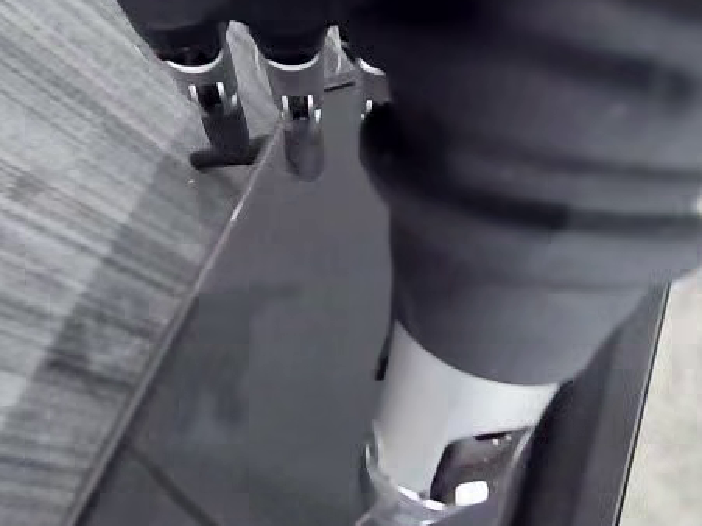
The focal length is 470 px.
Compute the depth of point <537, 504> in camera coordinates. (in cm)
20.9
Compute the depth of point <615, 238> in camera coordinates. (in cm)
6.0
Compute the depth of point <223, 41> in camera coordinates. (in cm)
13.1
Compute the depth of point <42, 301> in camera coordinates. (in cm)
60.5
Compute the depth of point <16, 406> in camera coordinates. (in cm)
60.4
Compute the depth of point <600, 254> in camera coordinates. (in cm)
6.1
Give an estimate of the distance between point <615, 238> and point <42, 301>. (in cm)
69.3
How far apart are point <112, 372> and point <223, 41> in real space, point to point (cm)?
66.7
